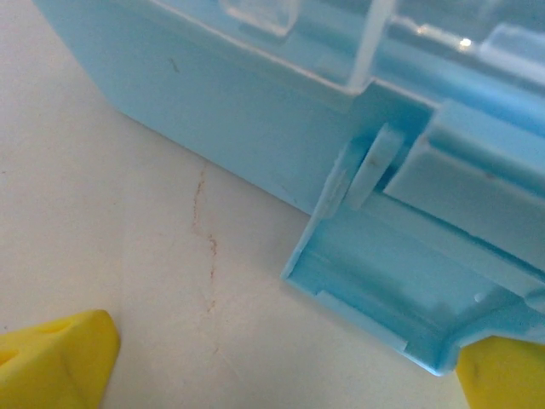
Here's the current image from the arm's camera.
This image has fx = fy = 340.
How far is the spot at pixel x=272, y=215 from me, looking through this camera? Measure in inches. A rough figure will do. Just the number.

4

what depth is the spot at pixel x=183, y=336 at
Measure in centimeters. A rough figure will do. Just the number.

9

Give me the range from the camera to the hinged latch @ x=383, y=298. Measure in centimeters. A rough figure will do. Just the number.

9

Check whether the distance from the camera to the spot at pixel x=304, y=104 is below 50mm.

no

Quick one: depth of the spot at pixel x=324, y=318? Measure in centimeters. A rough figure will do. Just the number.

10

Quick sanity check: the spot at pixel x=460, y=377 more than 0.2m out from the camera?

no

